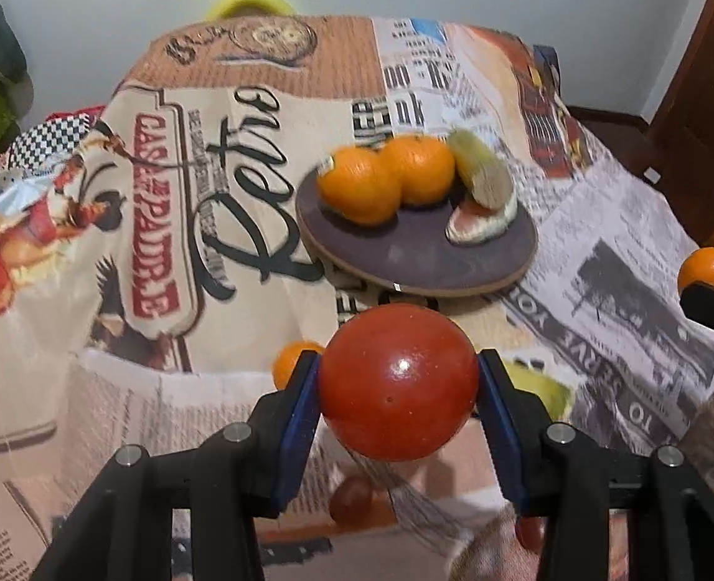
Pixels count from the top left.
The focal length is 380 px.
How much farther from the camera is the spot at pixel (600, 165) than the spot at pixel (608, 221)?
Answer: 0.07 m
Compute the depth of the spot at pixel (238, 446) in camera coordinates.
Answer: 0.08 m
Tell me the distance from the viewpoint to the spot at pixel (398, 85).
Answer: 0.42 m
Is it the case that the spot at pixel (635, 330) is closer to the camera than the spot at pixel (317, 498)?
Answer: No
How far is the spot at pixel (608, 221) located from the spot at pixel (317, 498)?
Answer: 0.35 m
